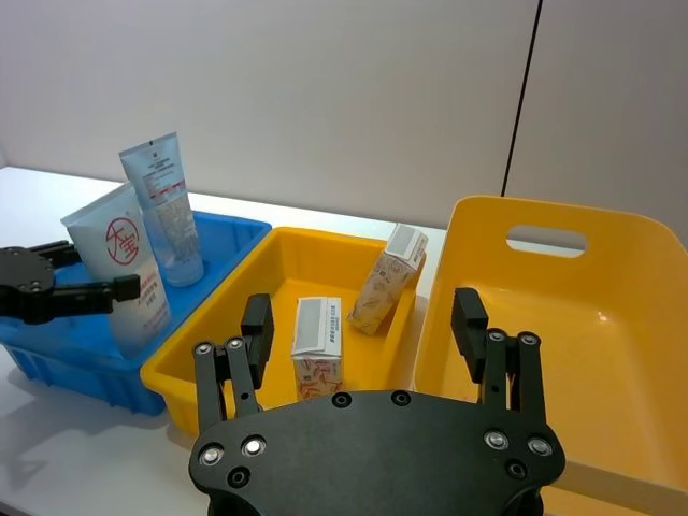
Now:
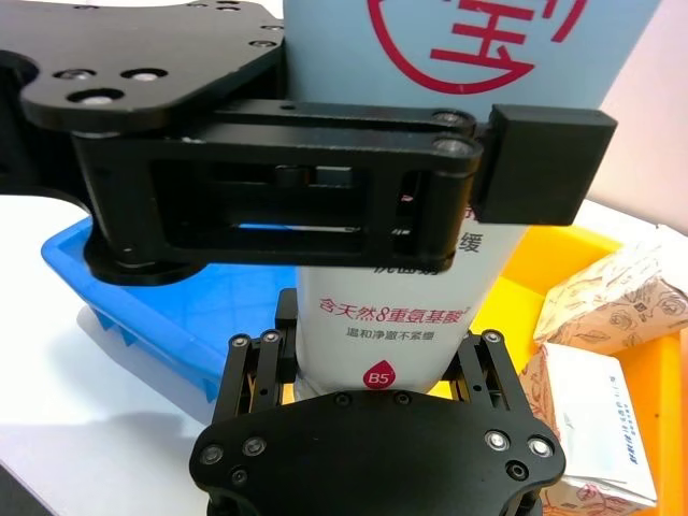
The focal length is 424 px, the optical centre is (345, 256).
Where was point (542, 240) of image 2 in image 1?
[340, 251]
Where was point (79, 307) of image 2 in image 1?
[7, 370]
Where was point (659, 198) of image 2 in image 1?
[439, 210]
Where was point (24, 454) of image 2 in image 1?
out of view
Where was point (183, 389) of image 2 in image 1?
[93, 404]
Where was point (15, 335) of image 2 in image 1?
out of view
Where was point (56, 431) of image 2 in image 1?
out of view
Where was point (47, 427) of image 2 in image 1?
out of view
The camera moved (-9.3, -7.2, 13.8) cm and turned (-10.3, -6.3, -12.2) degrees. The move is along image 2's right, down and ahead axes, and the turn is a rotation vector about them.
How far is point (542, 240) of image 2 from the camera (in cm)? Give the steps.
Match in image 1: (340, 251)
Lens distortion: small
With the camera's turn undone = (340, 251) rotated by (10.3, 6.3, 12.2) degrees = (396, 178)
Disparity in x = 396 − 542 = -146 px
Pixels from centre = 396 − 345 = 51 px
Depth = (focal length × move right − pixels from centre × move ahead) ÷ disparity = (424 × (-9.3) − 51 × 13.8) ÷ (-146) = (-3943.2 − 703.8) ÷ (-146) = -4647 ÷ (-146) = 31.8 cm
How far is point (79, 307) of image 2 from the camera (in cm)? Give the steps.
Match in image 1: (7, 370)
Lens distortion: small
With the camera's turn undone = (7, 370) rotated by (10.3, 6.3, 12.2) degrees = (75, 224)
Disparity in y = 224 − 307 = -83 px
Pixels from centre = 224 − 256 = -32 px
Depth = (focal length × move down − pixels from centre × move ahead) ÷ disparity = (424 × (-7.2) − (-32) × 13.8) ÷ (-83) = (-3052.8 − (-441.6)) ÷ (-83) = -2611.2 ÷ (-83) = 31.5 cm
